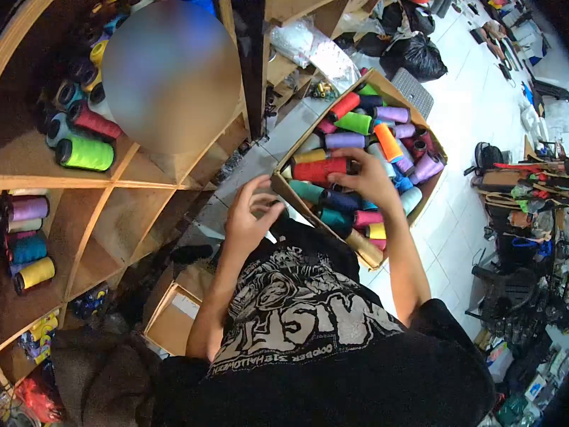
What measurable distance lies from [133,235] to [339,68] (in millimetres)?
918

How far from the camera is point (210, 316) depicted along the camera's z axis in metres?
0.318

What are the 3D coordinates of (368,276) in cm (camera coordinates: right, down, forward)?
(21.9, 16.2, 52.2)

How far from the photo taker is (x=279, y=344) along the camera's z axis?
193 millimetres

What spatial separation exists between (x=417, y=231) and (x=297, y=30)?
1.610m

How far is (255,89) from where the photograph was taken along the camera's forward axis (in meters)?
0.620

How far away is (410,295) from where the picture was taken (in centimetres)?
31.8

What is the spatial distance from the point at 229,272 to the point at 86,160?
28.1cm

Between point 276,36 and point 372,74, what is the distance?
1.109 ft

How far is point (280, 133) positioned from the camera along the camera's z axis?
1.233 meters

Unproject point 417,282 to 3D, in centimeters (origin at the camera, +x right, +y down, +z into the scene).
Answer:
(23.0, 11.5, 31.1)

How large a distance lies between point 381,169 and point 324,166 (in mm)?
101

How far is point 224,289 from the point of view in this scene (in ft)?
1.083

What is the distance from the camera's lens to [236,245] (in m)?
0.328

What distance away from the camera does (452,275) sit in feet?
5.050

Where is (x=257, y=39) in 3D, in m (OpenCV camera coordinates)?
(-0.051, -0.370, 0.354)

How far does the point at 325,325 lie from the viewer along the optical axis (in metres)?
0.196

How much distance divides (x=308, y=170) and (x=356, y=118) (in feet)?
0.812
